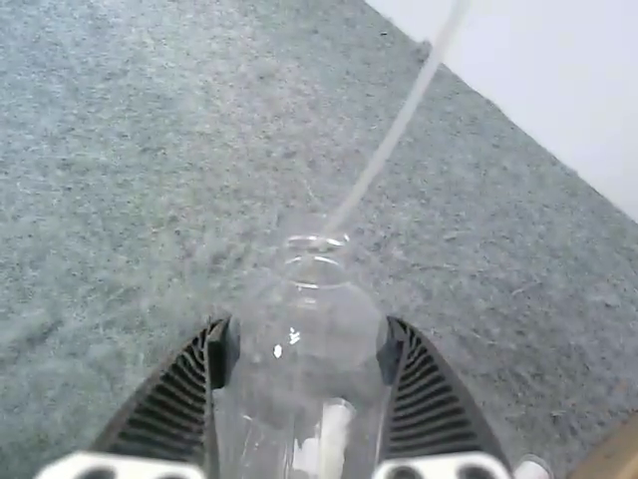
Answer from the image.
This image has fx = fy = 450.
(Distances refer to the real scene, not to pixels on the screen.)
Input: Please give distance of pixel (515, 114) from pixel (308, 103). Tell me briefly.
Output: The estimated distance from pixel (308, 103) to pixel (515, 114) is 208 mm.
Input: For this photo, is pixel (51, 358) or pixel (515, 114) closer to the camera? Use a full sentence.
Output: Between pixel (51, 358) and pixel (515, 114), the one that comes first in depth is pixel (51, 358).
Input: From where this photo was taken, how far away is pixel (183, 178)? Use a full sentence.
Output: Seen from the camera, pixel (183, 178) lies at a depth of 302 mm.
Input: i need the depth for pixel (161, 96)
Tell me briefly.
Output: The range from the camera to pixel (161, 96) is 342 mm.
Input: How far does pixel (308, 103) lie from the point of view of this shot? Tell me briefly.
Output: The distance between the lens and pixel (308, 103) is 376 mm.
